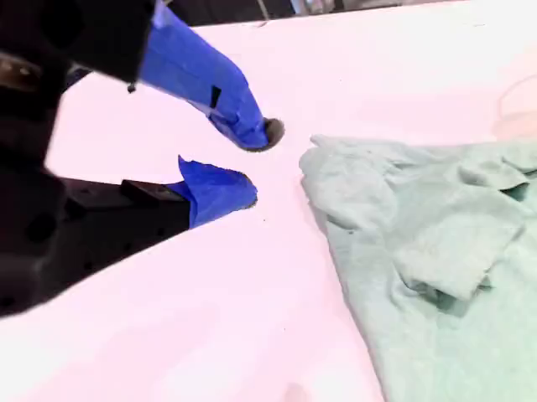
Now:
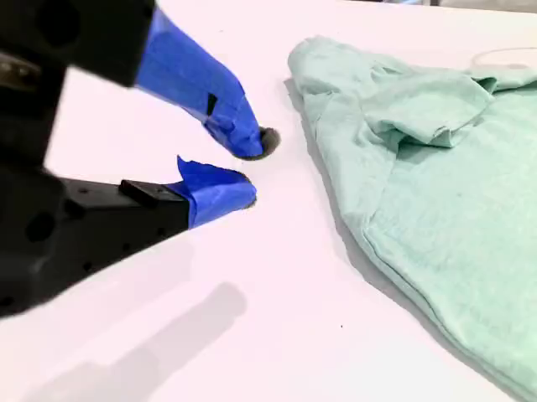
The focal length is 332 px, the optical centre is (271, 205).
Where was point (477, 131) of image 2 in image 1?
[519, 252]
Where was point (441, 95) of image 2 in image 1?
[471, 216]
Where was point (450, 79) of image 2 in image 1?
[477, 197]
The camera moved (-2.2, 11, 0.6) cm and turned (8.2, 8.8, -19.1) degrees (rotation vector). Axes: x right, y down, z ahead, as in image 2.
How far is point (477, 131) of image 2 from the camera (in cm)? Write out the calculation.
In image 1: (519, 252)
Lens distortion: small
Corrected for the turn = (519, 252) rotated by (-8.2, -8.8, 19.1) degrees = (423, 362)
Parallax in y = 362 − 131 = 231 px
Pixels from centre = 362 − 205 = 157 px
Depth = (focal length × move down − pixels from centre × move ahead) ÷ parallax = (332 × 11 − 157 × 0.6) ÷ 231 = (3652 − 94.2) ÷ 231 = 3557.8 ÷ 231 = 15.4 cm
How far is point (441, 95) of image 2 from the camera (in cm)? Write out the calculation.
In image 1: (471, 216)
Lens distortion: small
Corrected for the turn = (471, 216) rotated by (-8.2, -8.8, 19.1) degrees = (391, 315)
Parallax in y = 315 − 95 = 220 px
Pixels from centre = 315 − 205 = 110 px
Depth = (focal length × move down − pixels from centre × move ahead) ÷ parallax = (332 × 11 − 110 × 0.6) ÷ 220 = (3652 − 66) ÷ 220 = 3586 ÷ 220 = 16.3 cm
